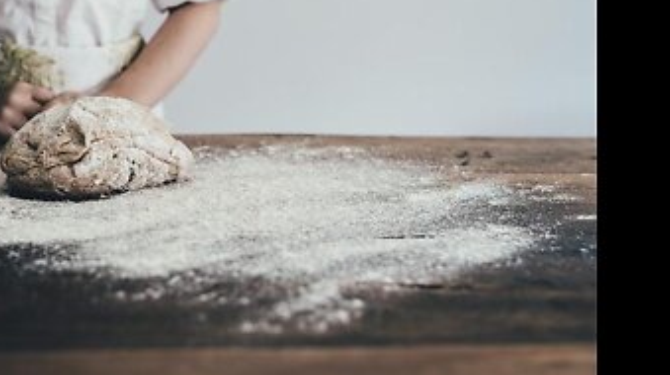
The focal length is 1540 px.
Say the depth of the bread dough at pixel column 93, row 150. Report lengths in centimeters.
Approx. 215 cm
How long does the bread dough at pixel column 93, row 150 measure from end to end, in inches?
Approx. 10 in
